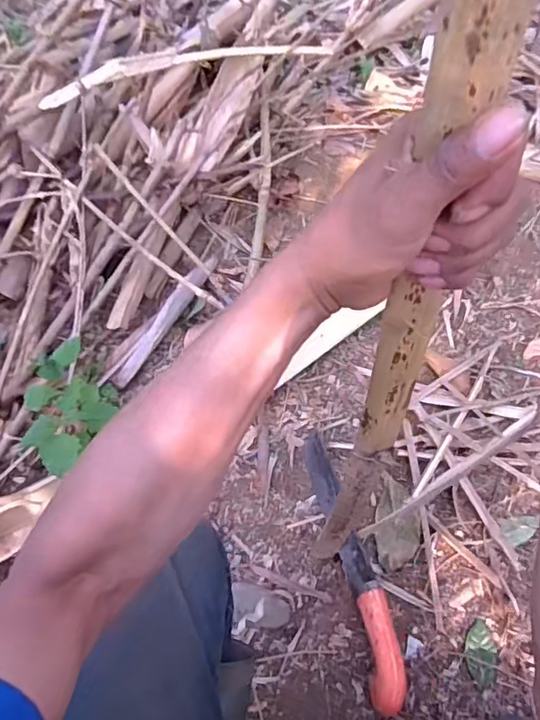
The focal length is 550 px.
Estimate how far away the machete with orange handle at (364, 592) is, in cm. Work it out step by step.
Opposite edges: (318, 434), (395, 716)
True span ≈ 40.3 cm
Apparent span = √((395 - 318)² + (716 - 434)²) = 292 px
Distance from the camera = focal length · true span / apparent span = 550 · 40.3 / 292 = 75.9 cm
